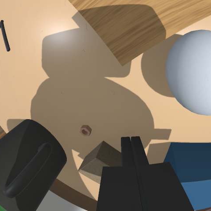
[INFO] farther from viewpoint the hex key near (4, 35) vs the bulb near (208, 72): hex key
[INFO] depth to the mug near (15, 161) (cm): 8.2
[INFO] the surface at (42, 139) distance from viewpoint (cm): 12.0
[INFO] camera depth of the surface at (202, 164) (cm): 6.0
[INFO] the nut near (84, 132) observed depth (cm): 11.1
[INFO] estimated depth of the surface at (61, 130) (cm): 12.4
[INFO] the nut near (84, 132) → the bulb near (208, 72) length (cm): 10.6
[INFO] the surface at (99, 152) depth from viewpoint (cm): 9.7
